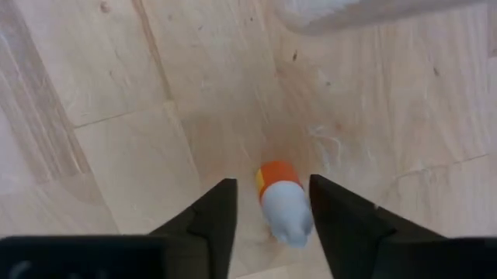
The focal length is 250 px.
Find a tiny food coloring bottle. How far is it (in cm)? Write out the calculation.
Position in the image: (283, 205)
Edge pixels: (263, 211), (306, 197)
Size in the image = √((306 - 263)² + (211 - 197)²) = 45 px
Real size ≈ 1.7 cm
Depth = focal length × real size / size in the image = 250 × 1.7 / 45 = 9.4 cm
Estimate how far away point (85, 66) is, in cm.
10.2
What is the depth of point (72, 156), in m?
0.112
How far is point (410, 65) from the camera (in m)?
0.111
